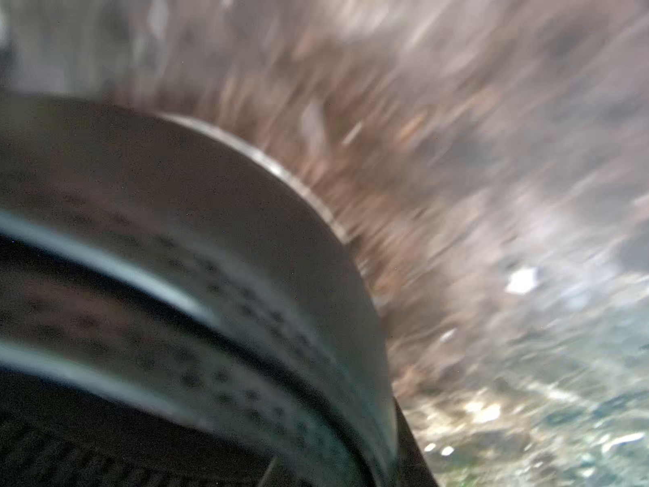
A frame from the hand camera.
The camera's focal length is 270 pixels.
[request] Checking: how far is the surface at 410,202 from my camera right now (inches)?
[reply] 2.3 in
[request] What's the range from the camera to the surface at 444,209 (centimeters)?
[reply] 5.9 cm
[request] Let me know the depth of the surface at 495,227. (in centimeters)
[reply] 6.0 cm
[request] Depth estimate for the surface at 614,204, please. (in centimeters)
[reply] 5.5 cm
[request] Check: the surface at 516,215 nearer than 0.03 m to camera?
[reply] no
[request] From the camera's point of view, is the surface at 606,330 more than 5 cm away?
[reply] yes
